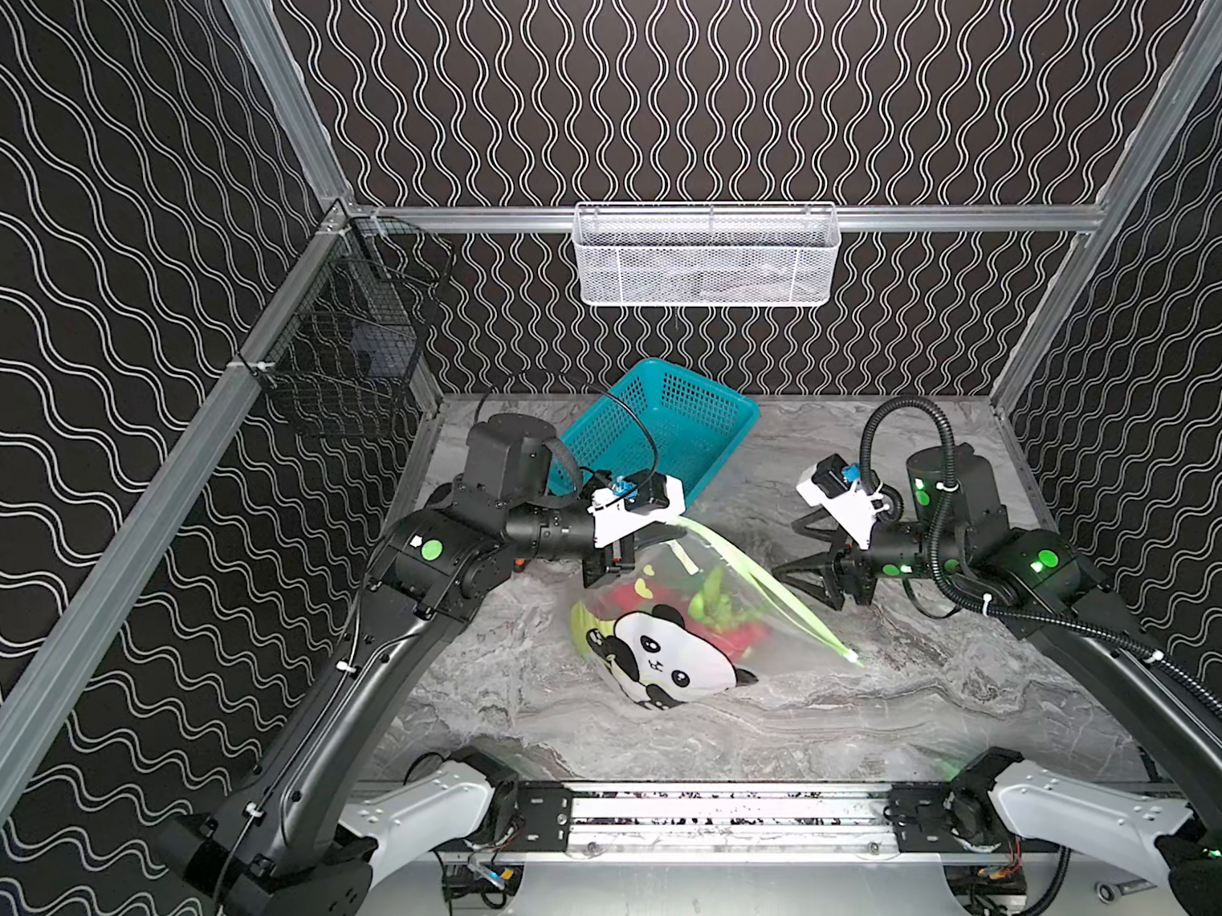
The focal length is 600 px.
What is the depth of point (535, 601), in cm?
95.5
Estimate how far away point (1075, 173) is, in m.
0.918
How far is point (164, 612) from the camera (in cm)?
63.3
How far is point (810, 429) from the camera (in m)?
1.179
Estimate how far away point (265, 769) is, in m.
0.389
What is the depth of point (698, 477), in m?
0.997
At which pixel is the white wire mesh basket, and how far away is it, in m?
(707, 254), 1.043 m
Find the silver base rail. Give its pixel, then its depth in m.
(555, 823), 0.755 m
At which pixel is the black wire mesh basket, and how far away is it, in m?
(338, 358), 0.955 m
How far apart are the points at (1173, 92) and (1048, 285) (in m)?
0.320
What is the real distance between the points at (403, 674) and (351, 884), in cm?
15.5
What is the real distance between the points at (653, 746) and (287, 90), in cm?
100.8
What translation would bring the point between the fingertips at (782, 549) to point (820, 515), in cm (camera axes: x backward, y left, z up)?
0.6, -4.2, 3.9
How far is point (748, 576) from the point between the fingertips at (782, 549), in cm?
7.1
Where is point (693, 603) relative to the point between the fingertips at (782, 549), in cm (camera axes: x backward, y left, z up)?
1.6, 10.1, -5.7
